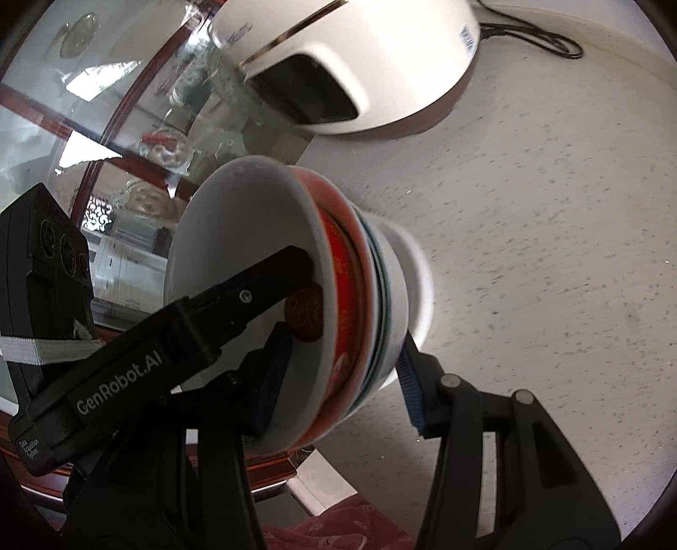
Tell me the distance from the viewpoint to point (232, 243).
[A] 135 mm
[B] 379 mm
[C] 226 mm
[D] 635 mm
A
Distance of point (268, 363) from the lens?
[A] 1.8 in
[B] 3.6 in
B
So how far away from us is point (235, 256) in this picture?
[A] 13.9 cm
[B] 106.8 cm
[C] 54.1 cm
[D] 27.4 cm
A
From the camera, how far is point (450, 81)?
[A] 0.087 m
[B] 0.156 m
B
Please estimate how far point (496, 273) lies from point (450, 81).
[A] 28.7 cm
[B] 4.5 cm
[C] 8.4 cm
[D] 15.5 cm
D
